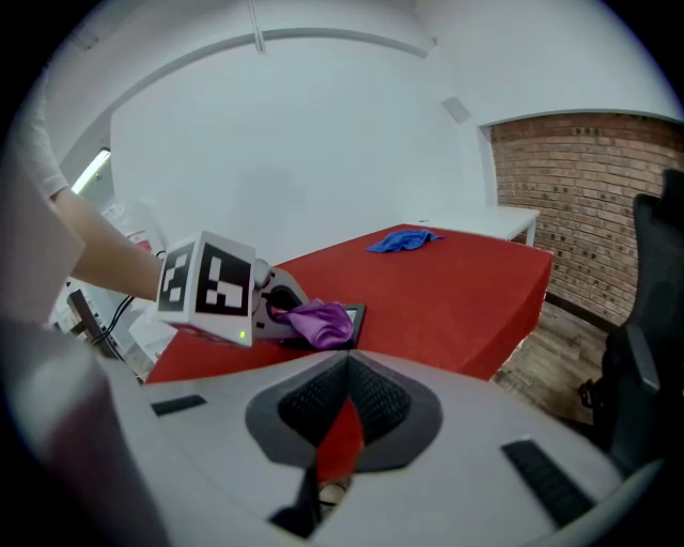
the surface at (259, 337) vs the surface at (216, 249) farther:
surface at (259, 337)
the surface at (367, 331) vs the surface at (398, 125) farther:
surface at (398, 125)
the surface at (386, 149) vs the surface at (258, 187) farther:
surface at (386, 149)
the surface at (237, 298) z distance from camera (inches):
4.8
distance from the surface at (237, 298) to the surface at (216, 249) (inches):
1.7
